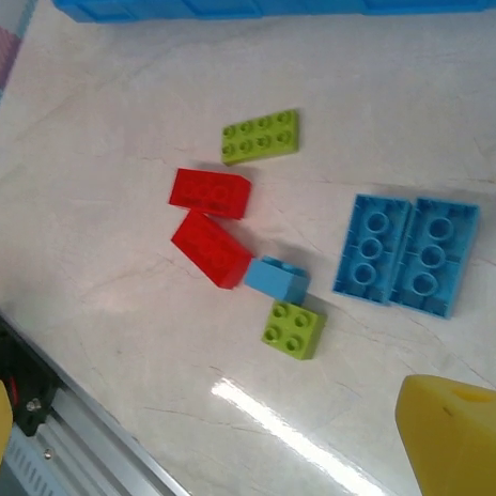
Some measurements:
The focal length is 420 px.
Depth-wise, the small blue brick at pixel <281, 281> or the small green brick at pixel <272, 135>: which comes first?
the small blue brick

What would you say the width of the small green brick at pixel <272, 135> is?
about 32 mm

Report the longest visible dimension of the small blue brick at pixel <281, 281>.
about 42 mm

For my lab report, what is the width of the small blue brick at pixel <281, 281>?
about 23 mm

